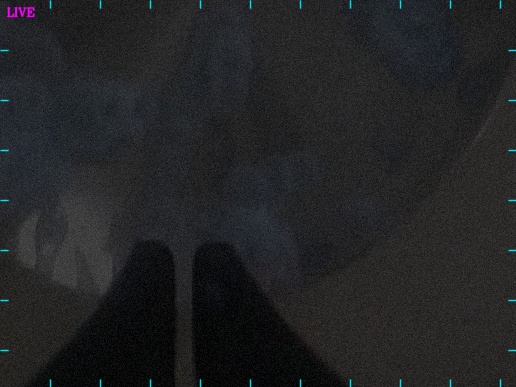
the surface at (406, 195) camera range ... 278 millimeters
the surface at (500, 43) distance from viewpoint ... 276 millimeters
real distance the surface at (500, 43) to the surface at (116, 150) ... 135 millimeters
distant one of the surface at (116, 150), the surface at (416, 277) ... the surface at (416, 277)
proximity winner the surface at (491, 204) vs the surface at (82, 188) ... the surface at (82, 188)
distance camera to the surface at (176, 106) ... 236 millimeters
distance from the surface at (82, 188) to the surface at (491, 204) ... 150 millimeters
